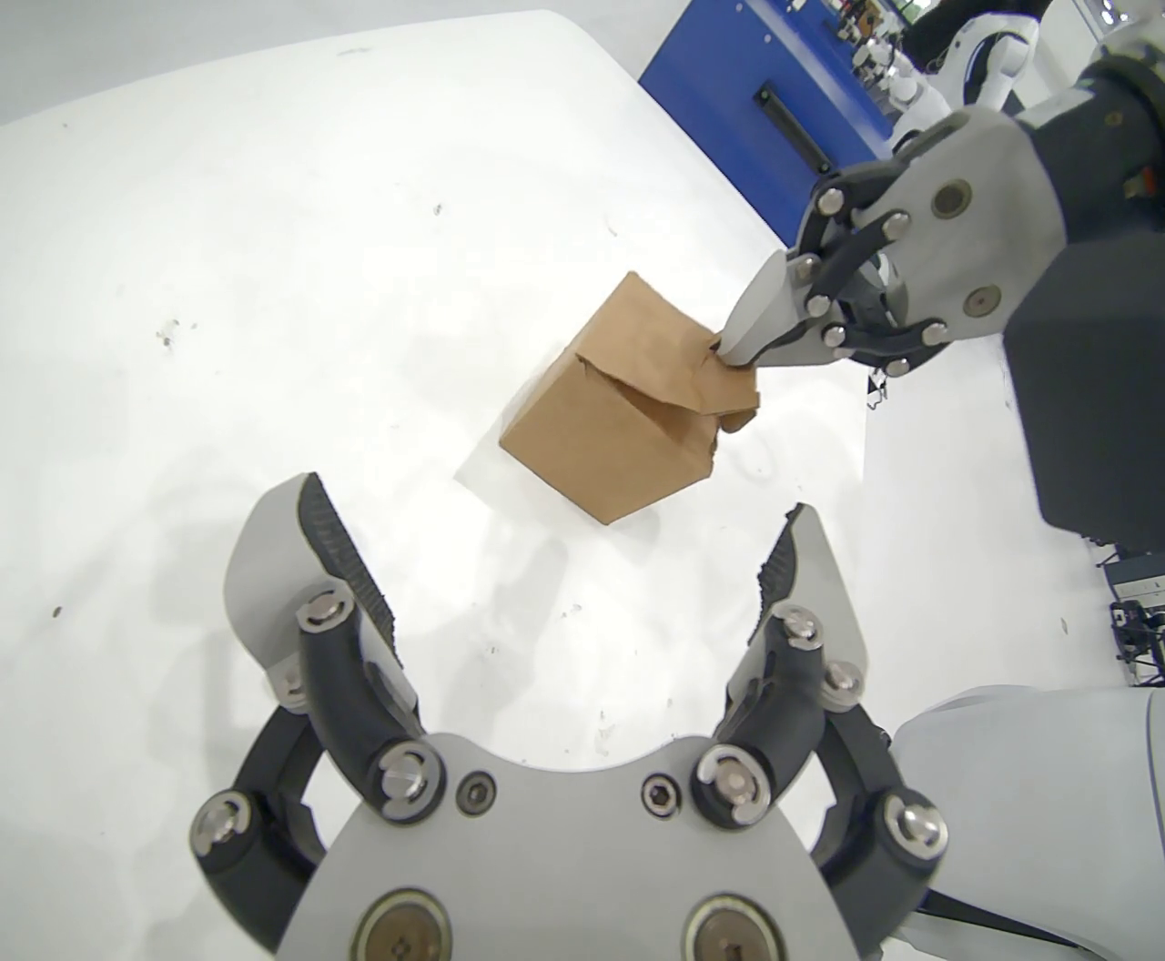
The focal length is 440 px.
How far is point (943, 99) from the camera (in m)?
1.438
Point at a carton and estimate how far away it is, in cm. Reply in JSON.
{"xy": [619, 428], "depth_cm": 19.5}
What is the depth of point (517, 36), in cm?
40.9
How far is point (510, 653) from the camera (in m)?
0.204
